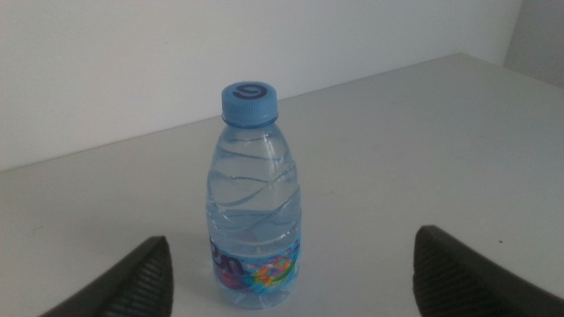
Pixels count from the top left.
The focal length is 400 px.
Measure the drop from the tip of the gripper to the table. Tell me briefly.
The tool tip's height over the table is 6.2 in.
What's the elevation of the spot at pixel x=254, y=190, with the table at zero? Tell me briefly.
The spot at pixel x=254, y=190 is 4.0 in above the table.
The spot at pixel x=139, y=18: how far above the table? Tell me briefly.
The spot at pixel x=139, y=18 is 5.3 in above the table.
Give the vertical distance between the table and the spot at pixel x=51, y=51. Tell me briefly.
Measured up from the table, the spot at pixel x=51, y=51 is at 4.5 in.
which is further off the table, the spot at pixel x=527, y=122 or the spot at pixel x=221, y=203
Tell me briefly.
The one that's higher is the spot at pixel x=221, y=203.
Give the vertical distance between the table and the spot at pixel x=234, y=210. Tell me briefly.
Measured up from the table, the spot at pixel x=234, y=210 is at 3.4 in.
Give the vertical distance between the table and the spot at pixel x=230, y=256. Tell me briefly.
Measured up from the table, the spot at pixel x=230, y=256 is at 1.8 in.
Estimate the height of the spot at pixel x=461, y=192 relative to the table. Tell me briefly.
The spot at pixel x=461, y=192 is 0.0 in above the table.
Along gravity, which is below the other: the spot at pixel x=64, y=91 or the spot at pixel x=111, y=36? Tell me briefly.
The one that's lower is the spot at pixel x=64, y=91.
